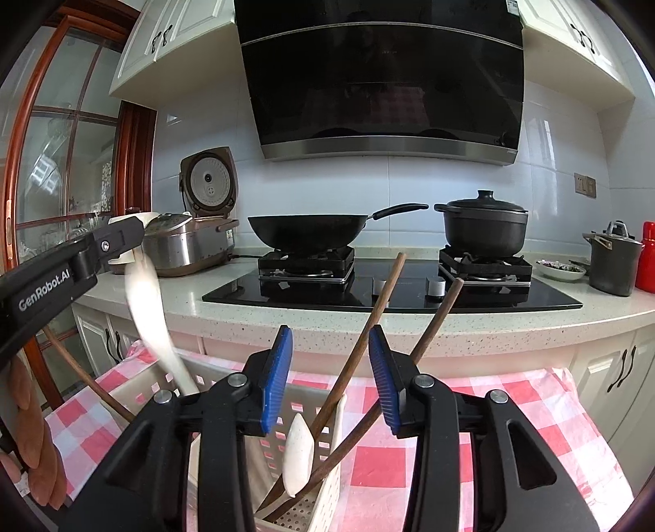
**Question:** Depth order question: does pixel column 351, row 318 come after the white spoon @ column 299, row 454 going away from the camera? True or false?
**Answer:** True.

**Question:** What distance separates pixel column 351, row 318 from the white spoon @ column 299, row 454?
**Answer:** Estimated: 28.9 cm.

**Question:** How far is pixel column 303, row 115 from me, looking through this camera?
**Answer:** About 69.7 cm from the camera.

